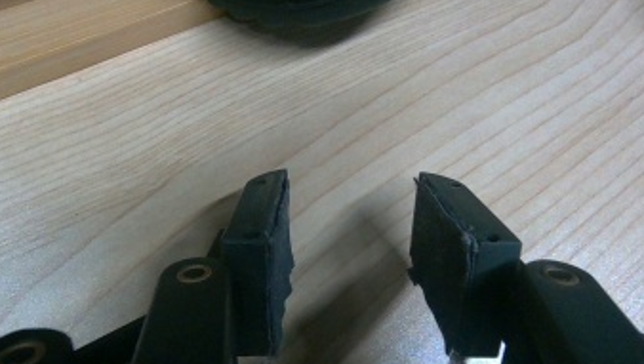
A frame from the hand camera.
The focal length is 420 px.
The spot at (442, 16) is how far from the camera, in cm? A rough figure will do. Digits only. 15
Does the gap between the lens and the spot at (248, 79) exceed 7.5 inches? no
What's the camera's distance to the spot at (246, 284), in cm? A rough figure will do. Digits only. 7
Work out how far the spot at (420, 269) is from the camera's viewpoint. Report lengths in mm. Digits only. 103
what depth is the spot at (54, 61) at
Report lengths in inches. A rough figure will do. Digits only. 5
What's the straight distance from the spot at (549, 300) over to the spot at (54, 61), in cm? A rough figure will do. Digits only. 14
